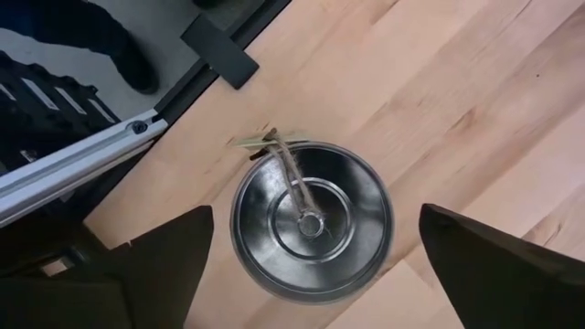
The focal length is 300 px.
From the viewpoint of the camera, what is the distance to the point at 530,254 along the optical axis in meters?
0.069

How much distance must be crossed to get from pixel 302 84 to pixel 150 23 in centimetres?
105.3

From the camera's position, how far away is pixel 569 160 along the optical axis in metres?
0.210

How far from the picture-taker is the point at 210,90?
231 millimetres

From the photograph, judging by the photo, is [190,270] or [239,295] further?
[239,295]

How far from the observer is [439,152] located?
0.715ft

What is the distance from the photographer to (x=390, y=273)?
22.4 cm

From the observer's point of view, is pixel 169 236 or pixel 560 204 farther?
pixel 560 204

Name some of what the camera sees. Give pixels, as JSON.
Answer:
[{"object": "paper tag", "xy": [260, 142]}, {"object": "squat silver candle stick holder", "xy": [311, 219]}]

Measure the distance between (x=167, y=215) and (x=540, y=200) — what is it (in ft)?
0.919

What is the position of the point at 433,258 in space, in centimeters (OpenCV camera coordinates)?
(4.8, 3.1, 9.9)

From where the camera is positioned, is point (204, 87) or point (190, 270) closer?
point (190, 270)

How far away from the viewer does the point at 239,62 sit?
0.725 feet

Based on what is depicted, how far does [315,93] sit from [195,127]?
0.097m

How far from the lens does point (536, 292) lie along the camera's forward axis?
0.063 metres

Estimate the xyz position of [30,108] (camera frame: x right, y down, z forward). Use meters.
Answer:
(-0.245, -0.055, 0.278)

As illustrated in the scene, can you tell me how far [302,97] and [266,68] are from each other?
0.035 meters

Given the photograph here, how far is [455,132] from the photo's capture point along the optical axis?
8.52 inches
